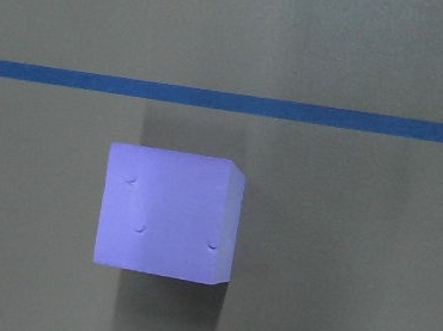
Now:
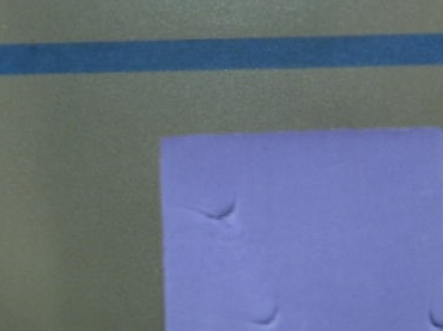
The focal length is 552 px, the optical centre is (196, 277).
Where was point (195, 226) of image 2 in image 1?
[119, 184]
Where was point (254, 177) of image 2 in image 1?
[147, 167]
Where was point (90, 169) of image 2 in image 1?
hidden
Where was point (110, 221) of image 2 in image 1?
hidden
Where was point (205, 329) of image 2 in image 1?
[114, 229]
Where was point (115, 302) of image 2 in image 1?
hidden
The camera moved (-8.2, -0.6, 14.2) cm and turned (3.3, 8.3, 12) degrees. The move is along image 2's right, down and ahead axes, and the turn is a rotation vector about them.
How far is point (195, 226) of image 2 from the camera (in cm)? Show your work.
Same point in image 1: (119, 184)
Lens distortion: small
Corrected for the turn = (119, 184) rotated by (-3.3, -8.3, -12) degrees = (22, 241)
Shift in x = 22 - 195 = -173 px
Pixels from centre = 22 - 196 = -174 px
Depth = (focal length * move right - pixels from centre * move ahead) / shift = (552 * (-8.2) - (-174) * 14.2) / (-173) = (-4526.4 - (-2470.8)) / (-173) = -2055.6 / (-173) = 11.9 cm
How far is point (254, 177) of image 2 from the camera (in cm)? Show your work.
Same point in image 1: (147, 167)
Lens distortion: small
Corrected for the turn = (147, 167) rotated by (-3.3, -8.3, -12) degrees = (47, 218)
Shift in x = 47 - 254 = -207 px
Pixels from centre = 47 - 196 = -149 px
Depth = (focal length * move right - pixels from centre * move ahead) / shift = (552 * (-8.2) - (-149) * 14.2) / (-207) = (-4526.4 - (-2115.8)) / (-207) = -2410.6 / (-207) = 11.6 cm
